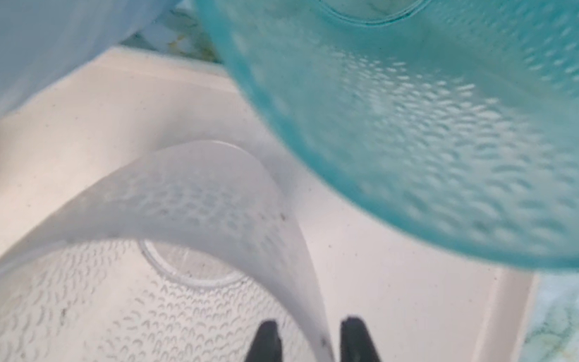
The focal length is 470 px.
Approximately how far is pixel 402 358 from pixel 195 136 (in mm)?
109

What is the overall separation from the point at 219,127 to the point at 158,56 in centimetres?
2.9

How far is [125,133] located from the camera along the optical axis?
0.517ft

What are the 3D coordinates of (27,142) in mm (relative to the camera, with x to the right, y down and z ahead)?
(-85, -13, 158)

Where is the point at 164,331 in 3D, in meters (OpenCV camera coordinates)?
(-0.035, 0.038, 0.149)

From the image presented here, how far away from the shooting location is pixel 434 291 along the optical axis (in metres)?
0.18

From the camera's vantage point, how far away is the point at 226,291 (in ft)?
0.54

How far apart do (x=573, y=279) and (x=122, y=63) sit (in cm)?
17.8

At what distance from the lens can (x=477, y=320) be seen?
187 mm

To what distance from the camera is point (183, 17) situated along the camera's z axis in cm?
14.7

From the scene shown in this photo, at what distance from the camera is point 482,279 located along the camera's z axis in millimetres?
181

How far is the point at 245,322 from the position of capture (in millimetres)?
156

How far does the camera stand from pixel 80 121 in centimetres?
15.6

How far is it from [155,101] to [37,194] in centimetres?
5.0

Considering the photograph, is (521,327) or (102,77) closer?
(102,77)
